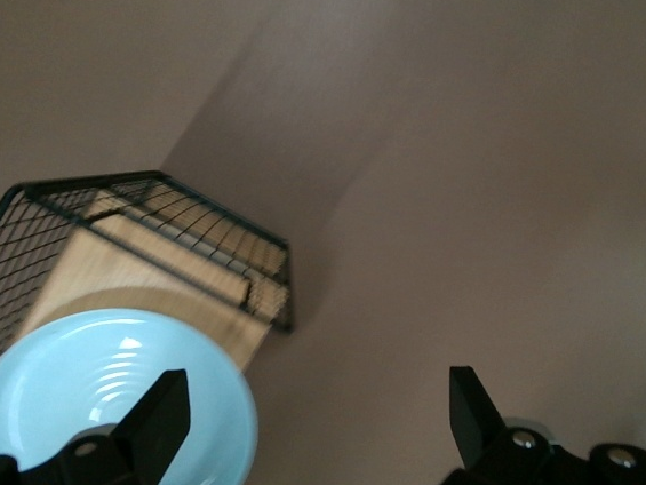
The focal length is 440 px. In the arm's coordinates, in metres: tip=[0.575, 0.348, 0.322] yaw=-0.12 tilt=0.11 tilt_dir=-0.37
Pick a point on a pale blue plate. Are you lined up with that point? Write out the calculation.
Pale blue plate: at (72, 378)
Going straight down, the gripper lands at: (302, 226)
Offset right in the picture ≈ -0.159 m
Offset up in the picture ≈ -0.067 m
Picture right, in the arm's axes = (cos(yaw), sin(yaw)) = (cos(-0.12), sin(-0.12)) = (0.993, -0.120)
Picture up, in the arm's axes = (-sin(yaw), cos(yaw)) = (0.120, 0.993)
Move = offset right · picture right + offset up · picture up = -0.159 · (0.993, -0.120) + (-0.067) · (0.120, 0.993) = (-0.166, -0.047) m
Goal = tip + move = (0.575, 0.348) + (-0.166, -0.047) = (0.409, 0.301) m
Distance to move = √((-0.166)² + (-0.047)²) = 0.173 m
Lined up (within 0.02 m)? 0.173 ≥ 0.02, so no
